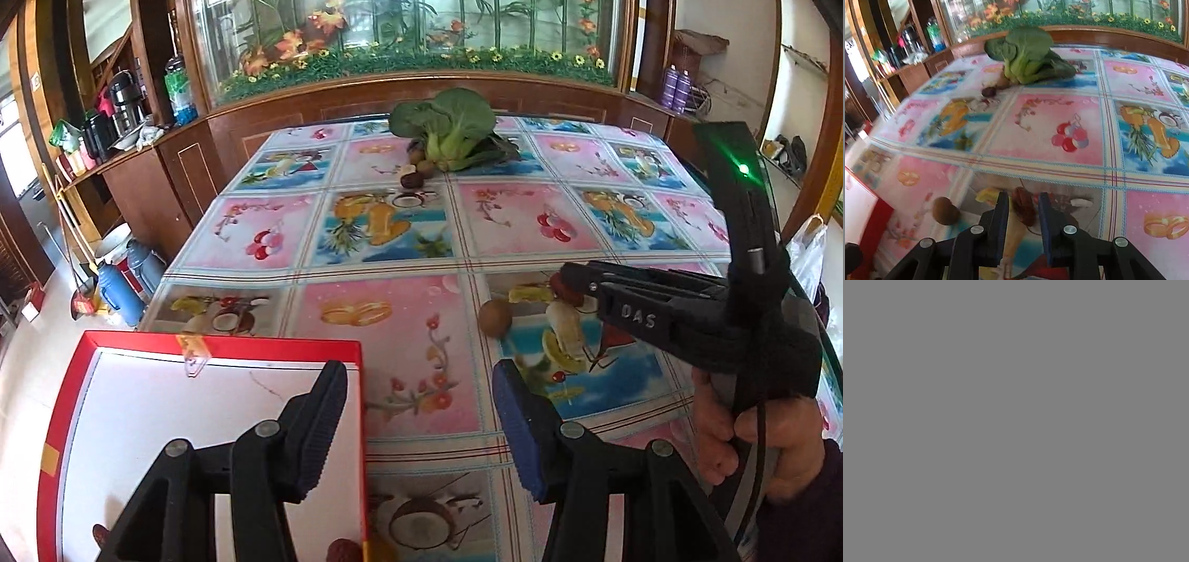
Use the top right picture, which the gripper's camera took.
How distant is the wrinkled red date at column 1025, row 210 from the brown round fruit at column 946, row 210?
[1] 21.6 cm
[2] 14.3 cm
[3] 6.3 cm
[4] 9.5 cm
3
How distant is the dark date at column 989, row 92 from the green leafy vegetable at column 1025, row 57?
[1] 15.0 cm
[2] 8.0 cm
2
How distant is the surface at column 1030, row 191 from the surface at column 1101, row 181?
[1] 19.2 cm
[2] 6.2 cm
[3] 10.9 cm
2
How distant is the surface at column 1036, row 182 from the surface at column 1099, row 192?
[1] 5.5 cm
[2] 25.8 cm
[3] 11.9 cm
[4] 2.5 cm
1
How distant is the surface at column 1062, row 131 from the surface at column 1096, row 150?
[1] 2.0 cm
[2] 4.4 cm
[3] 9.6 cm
2
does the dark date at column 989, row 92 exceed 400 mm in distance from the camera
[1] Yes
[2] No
2
